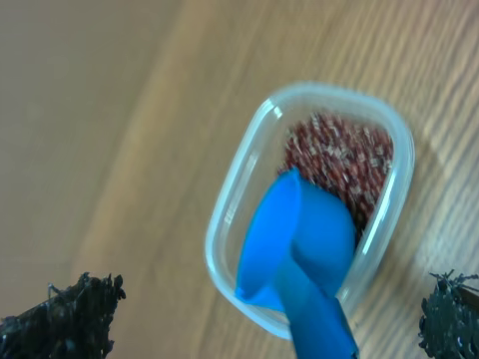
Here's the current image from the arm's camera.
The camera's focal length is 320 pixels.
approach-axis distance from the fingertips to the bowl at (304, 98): 15.8 centimeters
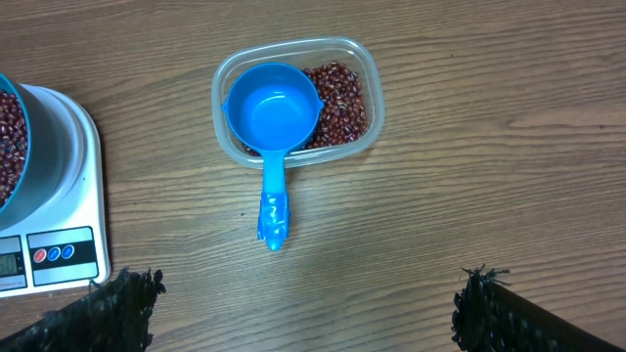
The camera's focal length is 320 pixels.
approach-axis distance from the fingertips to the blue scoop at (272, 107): 26.3 centimeters
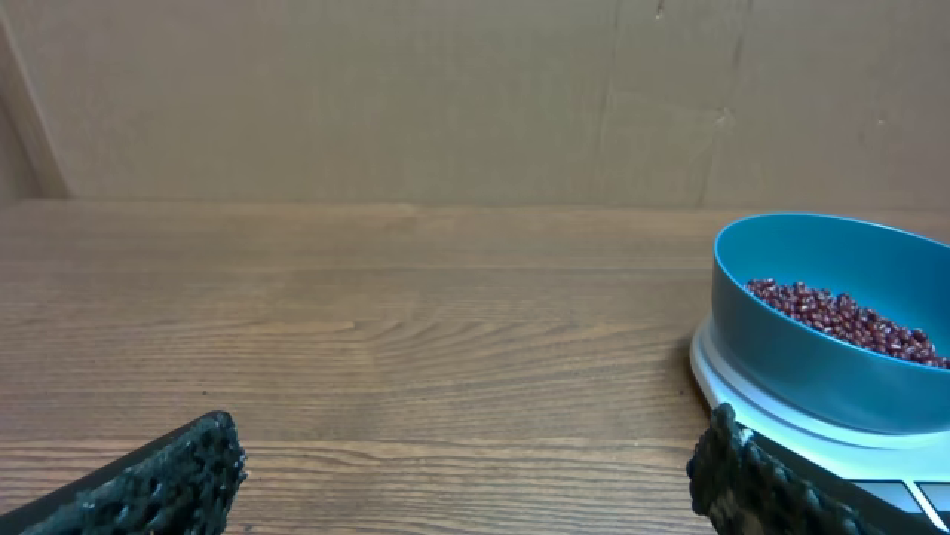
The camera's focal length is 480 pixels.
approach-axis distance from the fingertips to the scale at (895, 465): 11.4 centimeters
